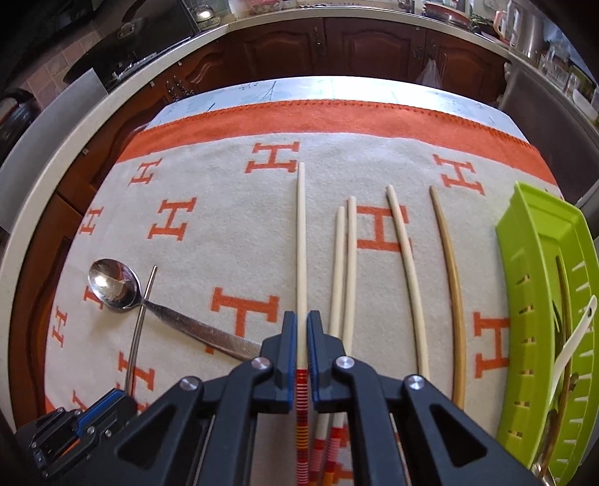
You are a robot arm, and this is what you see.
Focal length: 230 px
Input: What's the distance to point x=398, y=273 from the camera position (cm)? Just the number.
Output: 13.5
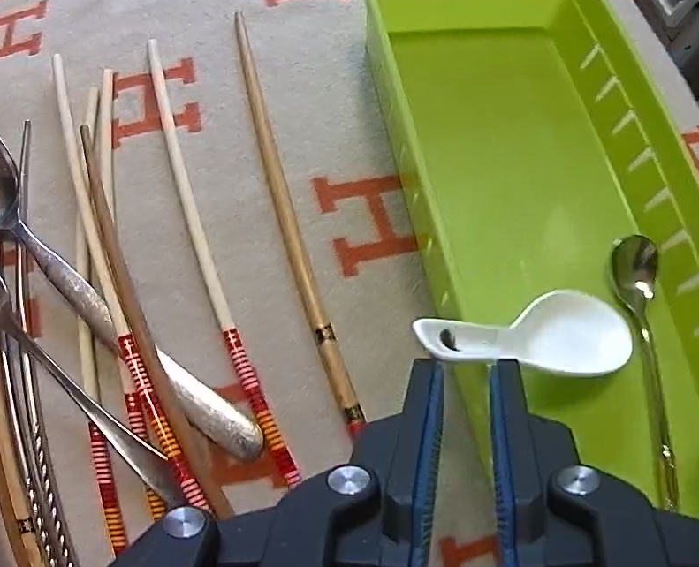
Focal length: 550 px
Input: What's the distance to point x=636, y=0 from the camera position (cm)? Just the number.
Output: 63.7
